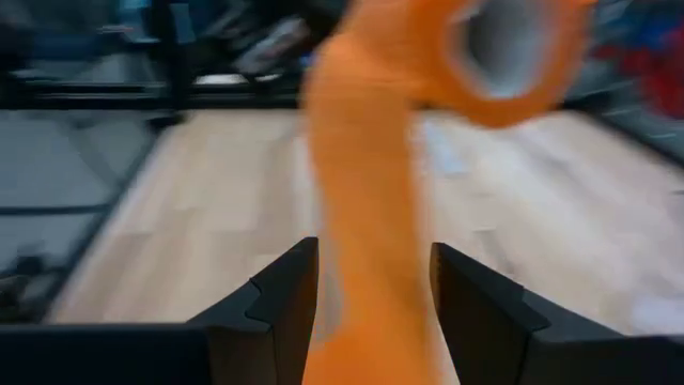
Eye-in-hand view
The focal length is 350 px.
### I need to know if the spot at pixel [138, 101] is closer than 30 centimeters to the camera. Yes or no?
No.

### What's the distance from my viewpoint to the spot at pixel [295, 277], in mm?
Around 76 millimeters.

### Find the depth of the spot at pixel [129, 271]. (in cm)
The spot at pixel [129, 271] sits about 28.8 centimeters away.

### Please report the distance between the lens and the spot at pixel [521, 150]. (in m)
Roughly 0.512 meters.

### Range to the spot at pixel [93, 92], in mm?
563 millimeters, roughly.

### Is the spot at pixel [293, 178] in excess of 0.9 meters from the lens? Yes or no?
No.

